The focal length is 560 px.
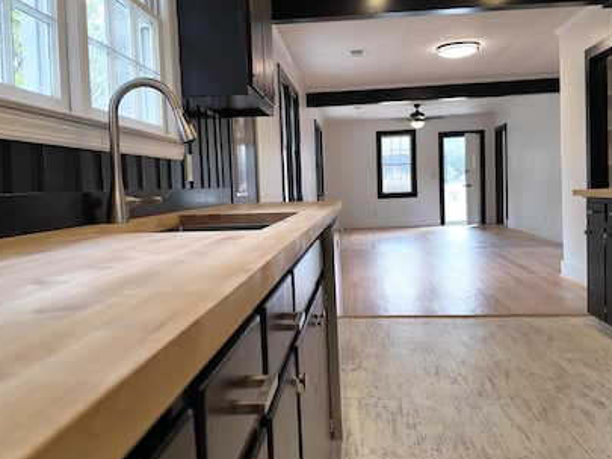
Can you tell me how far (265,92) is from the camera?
9.35ft

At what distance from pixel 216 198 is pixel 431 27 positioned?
3.17 meters

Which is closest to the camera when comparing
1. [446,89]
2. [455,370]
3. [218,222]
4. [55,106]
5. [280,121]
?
[55,106]

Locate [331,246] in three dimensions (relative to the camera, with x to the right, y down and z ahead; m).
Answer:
(0.10, 0.06, 2.09)

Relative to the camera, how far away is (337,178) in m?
12.3

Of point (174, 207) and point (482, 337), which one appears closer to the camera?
point (174, 207)

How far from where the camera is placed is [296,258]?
1.09m

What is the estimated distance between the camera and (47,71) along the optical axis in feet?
5.15

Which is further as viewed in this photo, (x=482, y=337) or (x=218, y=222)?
(x=482, y=337)

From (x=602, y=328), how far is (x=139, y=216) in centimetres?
300

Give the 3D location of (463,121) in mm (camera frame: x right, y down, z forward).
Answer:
(3361, -2314, 11925)

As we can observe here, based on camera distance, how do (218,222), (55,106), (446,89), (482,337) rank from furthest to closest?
(446,89) > (482,337) > (218,222) > (55,106)

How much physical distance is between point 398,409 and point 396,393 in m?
0.18

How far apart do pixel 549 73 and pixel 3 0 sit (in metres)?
7.58

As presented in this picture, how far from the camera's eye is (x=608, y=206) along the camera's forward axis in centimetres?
330

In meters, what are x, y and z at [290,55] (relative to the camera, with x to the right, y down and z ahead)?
(-0.16, -1.89, 6.00)

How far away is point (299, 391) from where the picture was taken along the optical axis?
1.21 meters

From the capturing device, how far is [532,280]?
17.2ft

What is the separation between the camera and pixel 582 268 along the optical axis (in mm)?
4918

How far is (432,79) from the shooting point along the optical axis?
774cm

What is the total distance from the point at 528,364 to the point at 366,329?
3.52ft

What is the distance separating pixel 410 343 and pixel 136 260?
272 centimetres

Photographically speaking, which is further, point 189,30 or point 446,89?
point 446,89
